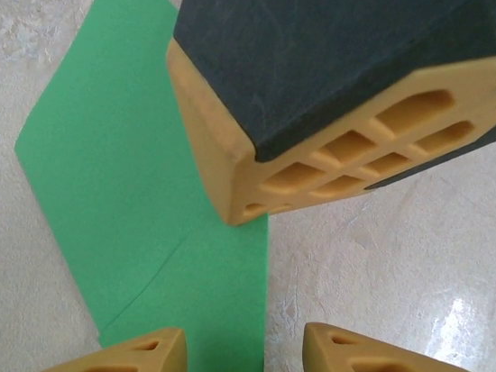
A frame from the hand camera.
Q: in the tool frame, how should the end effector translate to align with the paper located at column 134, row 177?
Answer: 1.7 in left, 0.8 in up
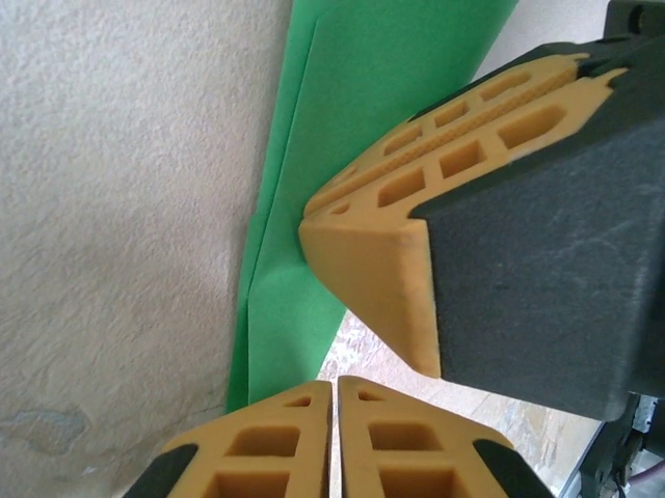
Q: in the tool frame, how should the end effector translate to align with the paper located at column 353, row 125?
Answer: 0.2 in right, 2.2 in up
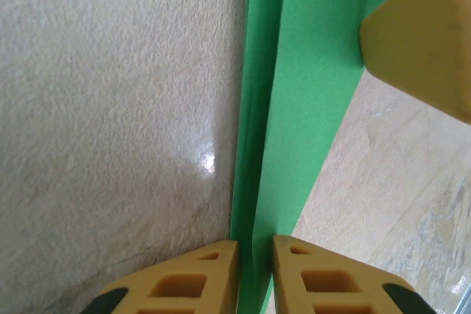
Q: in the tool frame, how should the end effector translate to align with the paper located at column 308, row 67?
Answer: 0.6 in right, 2.0 in up
